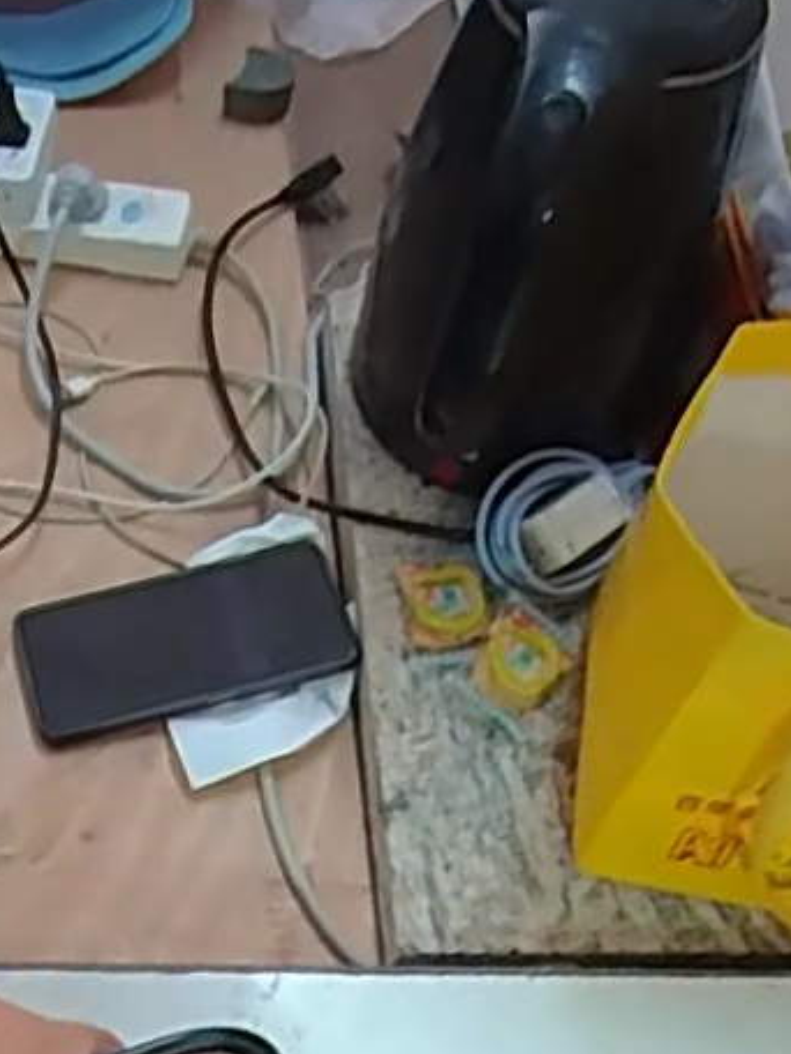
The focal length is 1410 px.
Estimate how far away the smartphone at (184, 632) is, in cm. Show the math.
Edges: (20, 686), (345, 603)
True size across the view ~ 16.5 cm
Apparent size = sqrt((345 - 20)**2 + (686 - 603)**2) = 335 px
Depth = focal length * true size / apparent size = 1410 * 16.5 / 335 = 69.4 cm
